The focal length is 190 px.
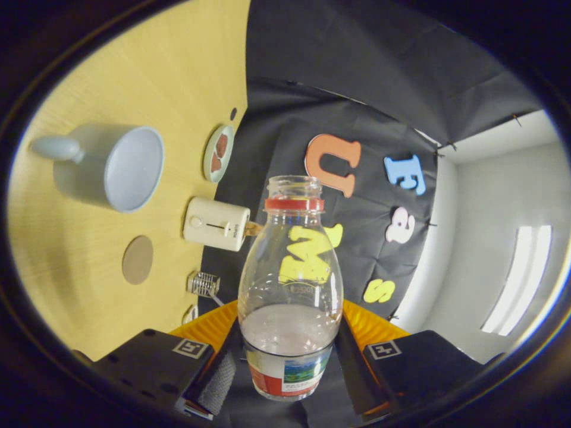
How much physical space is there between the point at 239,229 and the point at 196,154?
249 mm

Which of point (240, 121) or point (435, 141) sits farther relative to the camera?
point (435, 141)

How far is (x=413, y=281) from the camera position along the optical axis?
1.191m

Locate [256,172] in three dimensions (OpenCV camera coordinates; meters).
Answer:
(-0.123, -0.204, 0.805)

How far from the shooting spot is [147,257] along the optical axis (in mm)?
298

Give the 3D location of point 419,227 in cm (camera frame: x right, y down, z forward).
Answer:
(89.8, 9.4, 109.3)

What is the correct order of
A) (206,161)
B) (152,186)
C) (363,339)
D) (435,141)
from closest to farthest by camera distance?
(363,339) < (152,186) < (206,161) < (435,141)

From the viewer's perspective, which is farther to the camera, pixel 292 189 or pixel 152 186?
pixel 152 186

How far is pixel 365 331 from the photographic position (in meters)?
0.080

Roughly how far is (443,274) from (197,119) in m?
2.200

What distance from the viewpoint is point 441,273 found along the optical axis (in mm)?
1332

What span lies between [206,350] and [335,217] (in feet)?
2.998

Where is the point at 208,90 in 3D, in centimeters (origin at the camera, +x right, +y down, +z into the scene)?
(-18.3, -33.5, 34.2)

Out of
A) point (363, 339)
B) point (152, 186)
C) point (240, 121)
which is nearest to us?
point (363, 339)

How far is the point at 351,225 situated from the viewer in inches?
37.64

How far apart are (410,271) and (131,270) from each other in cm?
148.2

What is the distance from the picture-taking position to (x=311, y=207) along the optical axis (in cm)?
9.6

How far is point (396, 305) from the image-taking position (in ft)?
3.717

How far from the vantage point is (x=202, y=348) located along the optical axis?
61 mm

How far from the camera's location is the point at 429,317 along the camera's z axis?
1.278 metres

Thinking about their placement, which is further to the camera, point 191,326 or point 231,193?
point 231,193

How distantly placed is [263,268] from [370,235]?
1.022 m

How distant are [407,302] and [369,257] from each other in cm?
79.1
